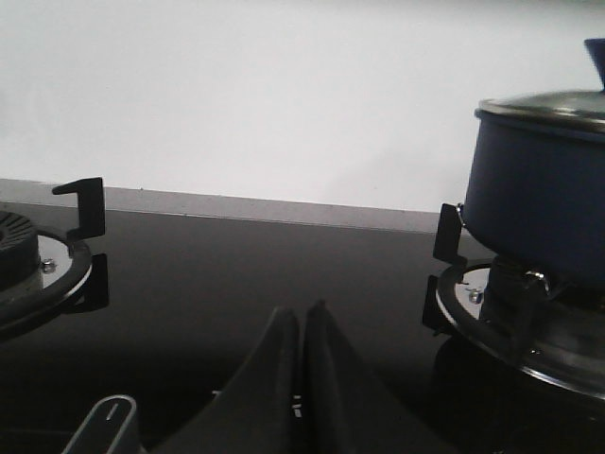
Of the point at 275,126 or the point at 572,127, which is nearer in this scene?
the point at 572,127

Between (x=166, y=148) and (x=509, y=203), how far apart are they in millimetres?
406

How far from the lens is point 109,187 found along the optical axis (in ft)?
1.874

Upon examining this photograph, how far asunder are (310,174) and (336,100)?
9.3 centimetres

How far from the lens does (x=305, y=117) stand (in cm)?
55.2

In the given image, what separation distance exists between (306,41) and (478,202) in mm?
305

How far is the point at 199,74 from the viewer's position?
53.4 cm

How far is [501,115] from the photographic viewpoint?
0.910 feet

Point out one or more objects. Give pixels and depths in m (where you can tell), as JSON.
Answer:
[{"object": "pot", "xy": [544, 204], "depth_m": 0.262}, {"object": "glass lid", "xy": [554, 104]}]

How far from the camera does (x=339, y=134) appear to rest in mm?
559

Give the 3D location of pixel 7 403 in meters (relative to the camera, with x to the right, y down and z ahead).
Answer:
(-0.144, 0.095, 0.229)

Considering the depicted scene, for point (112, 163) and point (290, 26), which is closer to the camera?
point (290, 26)

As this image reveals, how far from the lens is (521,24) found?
525 mm

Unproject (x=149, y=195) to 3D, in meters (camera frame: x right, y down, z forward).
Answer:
(-0.182, -0.015, 0.556)

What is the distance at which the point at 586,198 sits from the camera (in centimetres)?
24.6

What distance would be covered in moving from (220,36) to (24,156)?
0.276 metres

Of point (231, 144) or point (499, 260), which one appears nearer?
point (499, 260)

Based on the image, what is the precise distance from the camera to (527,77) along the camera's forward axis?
21.38 inches
